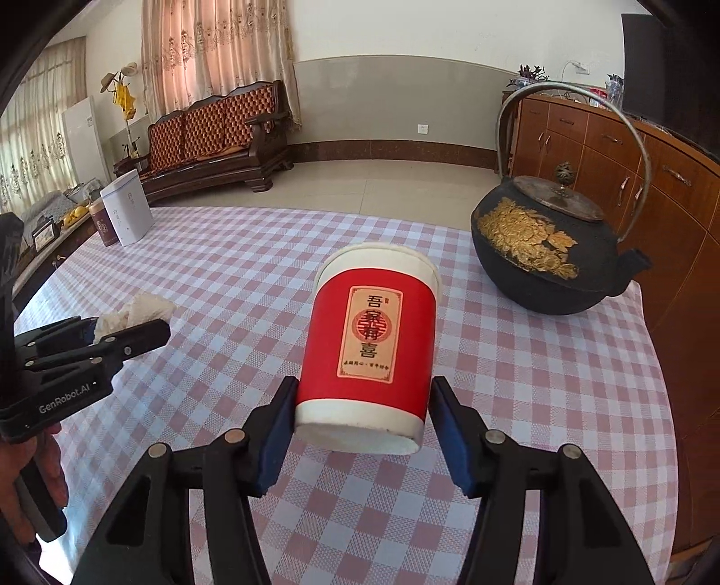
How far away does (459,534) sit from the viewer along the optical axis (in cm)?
10.1

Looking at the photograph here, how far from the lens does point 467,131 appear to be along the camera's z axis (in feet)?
6.06

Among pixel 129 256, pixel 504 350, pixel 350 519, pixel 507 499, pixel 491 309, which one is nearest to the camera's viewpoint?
pixel 507 499

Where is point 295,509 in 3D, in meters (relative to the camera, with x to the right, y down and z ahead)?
(-0.036, 0.106, 0.116)

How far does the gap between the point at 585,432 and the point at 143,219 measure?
2.180ft

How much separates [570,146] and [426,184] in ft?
3.29

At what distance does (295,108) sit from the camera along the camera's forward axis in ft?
5.94

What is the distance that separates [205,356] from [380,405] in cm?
16.8

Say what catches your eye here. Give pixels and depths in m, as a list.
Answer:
- cup (369, 356): 0.095 m

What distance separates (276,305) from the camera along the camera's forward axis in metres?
0.23

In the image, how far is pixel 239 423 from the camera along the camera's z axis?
0.15 meters

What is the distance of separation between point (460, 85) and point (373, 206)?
1.44 metres

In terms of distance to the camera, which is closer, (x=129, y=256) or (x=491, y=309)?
(x=491, y=309)

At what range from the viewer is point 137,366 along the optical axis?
18.3 centimetres

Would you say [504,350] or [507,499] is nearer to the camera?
[507,499]

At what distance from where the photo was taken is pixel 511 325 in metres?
0.20

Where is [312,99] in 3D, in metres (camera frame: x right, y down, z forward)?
(-0.425, -1.759, 1.789)

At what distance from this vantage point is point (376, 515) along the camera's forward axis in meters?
0.11
